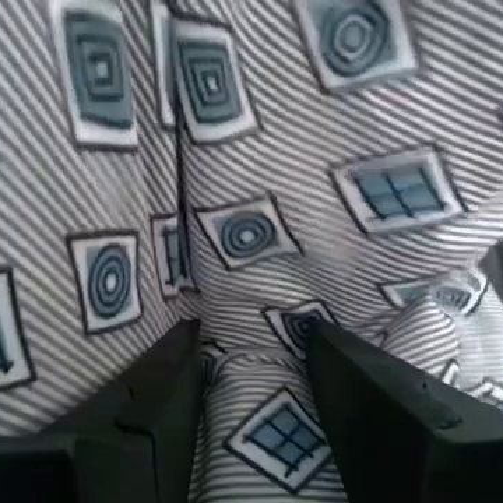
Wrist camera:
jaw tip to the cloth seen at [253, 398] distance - 1.9 cm
